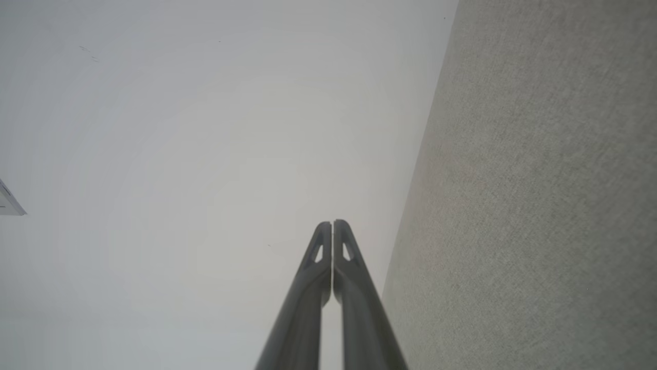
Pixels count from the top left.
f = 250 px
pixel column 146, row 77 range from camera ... 45.3 cm.
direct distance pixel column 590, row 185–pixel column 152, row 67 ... 60.4 cm.
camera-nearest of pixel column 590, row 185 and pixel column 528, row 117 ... Pixel column 590, row 185.
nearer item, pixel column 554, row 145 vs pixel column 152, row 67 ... Pixel column 554, row 145.
